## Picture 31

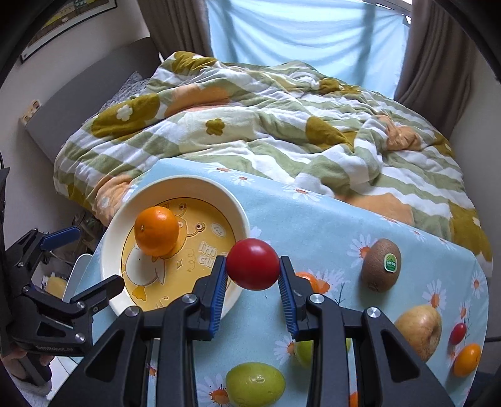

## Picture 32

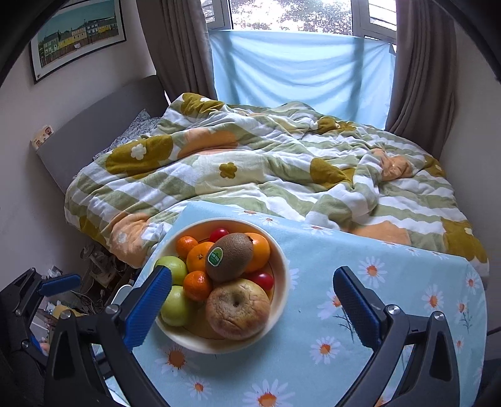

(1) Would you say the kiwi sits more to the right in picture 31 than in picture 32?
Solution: yes
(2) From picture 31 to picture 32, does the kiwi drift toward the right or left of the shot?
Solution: left
